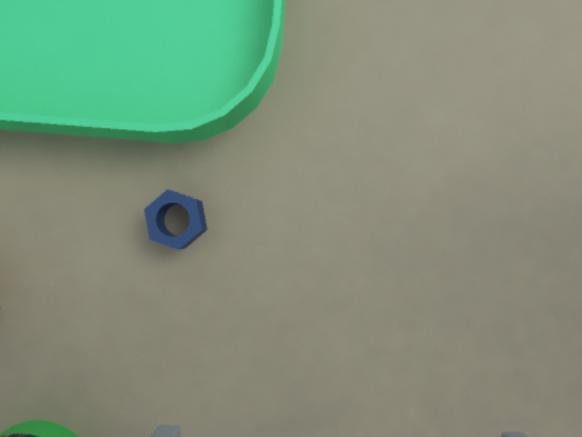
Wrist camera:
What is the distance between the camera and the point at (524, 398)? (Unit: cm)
Approximately 22.0 cm
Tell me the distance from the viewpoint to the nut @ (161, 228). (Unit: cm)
Approximately 21.5 cm
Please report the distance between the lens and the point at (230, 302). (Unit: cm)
Approximately 22.3 cm
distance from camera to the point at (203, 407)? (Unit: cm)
Approximately 22.2 cm
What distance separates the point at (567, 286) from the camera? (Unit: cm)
Approximately 22.0 cm
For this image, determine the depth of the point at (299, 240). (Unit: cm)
Approximately 22.3 cm
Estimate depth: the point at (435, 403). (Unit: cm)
Approximately 22.0 cm
